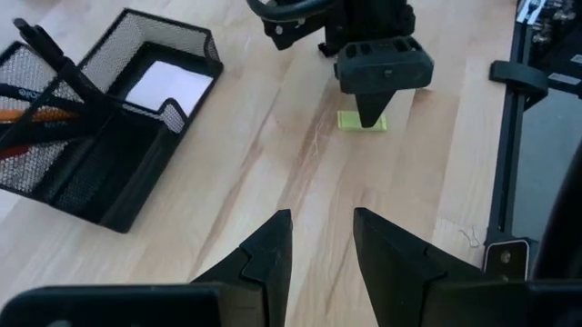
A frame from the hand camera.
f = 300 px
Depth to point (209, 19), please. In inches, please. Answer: 14.6 in.
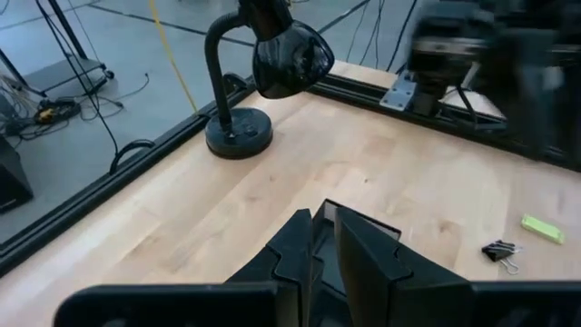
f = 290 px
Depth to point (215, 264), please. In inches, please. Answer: 15.1 in.
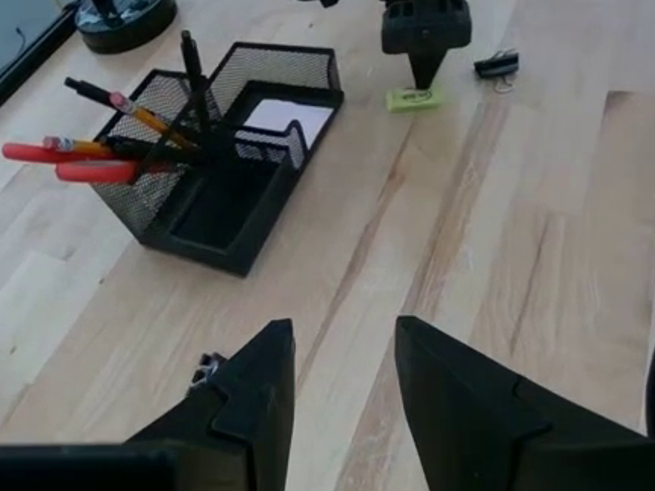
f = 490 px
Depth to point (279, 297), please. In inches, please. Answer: 14.0 in.
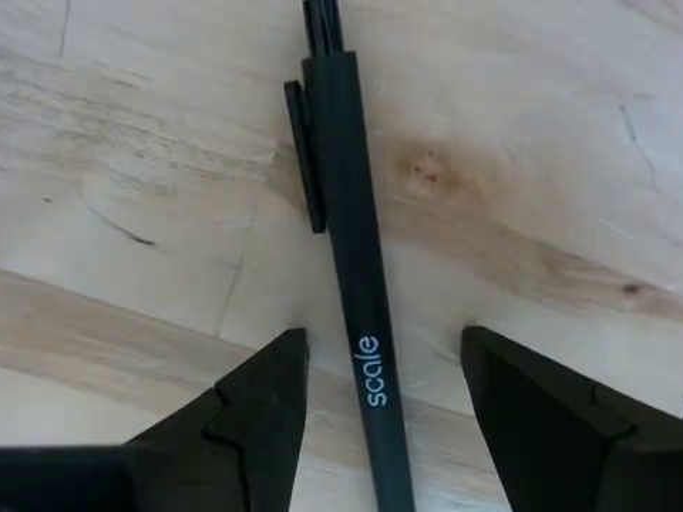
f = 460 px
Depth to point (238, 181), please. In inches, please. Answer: 3.8 in.
